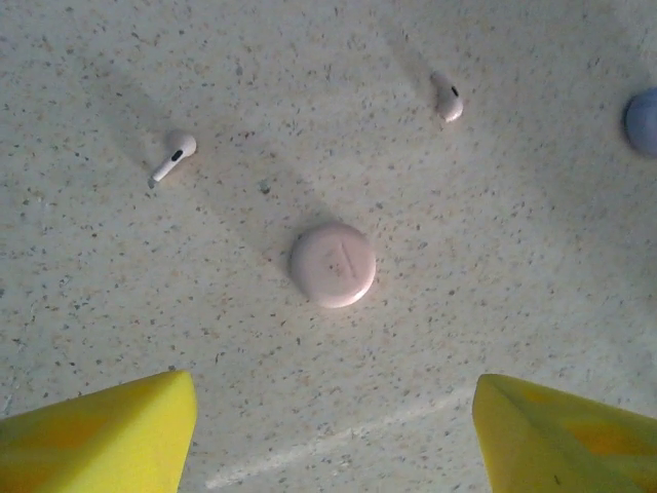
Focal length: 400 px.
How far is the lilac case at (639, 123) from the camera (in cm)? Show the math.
Physical span ~ 4.3 cm
Opposite edges: (639, 92), (639, 153)
Apparent span = 153 - 92 = 61 px
Distance = focal length * physical span / apparent span = 400 * 4.3 / 61 = 28.2 cm
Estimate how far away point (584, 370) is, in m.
0.280
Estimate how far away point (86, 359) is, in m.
0.217
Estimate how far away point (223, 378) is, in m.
0.231
